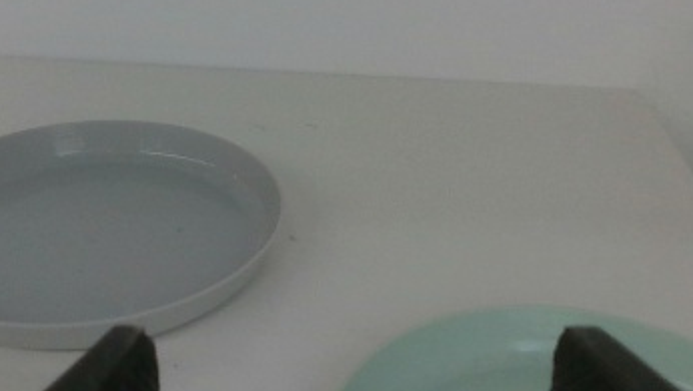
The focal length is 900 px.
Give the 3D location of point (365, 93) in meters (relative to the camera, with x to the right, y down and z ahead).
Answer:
(0.013, -0.069, 0.608)

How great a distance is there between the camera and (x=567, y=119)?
0.600 m

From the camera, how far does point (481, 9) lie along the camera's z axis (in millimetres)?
617

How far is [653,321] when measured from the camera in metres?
0.418

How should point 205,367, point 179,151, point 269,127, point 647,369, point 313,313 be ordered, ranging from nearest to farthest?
point 647,369, point 205,367, point 313,313, point 179,151, point 269,127

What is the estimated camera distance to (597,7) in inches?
24.28

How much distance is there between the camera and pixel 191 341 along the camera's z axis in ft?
1.235

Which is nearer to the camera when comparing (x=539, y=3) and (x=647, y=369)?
(x=647, y=369)

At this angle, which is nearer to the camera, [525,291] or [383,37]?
[525,291]

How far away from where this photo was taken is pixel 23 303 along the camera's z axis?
1.280 feet

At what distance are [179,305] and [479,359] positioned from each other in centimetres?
12.6

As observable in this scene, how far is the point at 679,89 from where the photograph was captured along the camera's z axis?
2.120 feet

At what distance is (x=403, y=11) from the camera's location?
0.618 meters

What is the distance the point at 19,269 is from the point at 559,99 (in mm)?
377

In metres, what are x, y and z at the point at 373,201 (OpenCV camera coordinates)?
(0.015, 0.003, 0.489)

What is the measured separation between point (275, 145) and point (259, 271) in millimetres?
125

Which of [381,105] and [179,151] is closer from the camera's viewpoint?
[179,151]

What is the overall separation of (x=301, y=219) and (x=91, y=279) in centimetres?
11.2

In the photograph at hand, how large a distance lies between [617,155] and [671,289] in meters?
0.139

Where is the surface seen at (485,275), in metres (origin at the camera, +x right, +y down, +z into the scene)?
(0.066, 0.038, 0.437)

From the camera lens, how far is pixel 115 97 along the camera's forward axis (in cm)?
57.3

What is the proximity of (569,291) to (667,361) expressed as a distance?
0.061m

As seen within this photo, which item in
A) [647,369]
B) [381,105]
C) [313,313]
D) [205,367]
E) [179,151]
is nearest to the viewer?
[647,369]
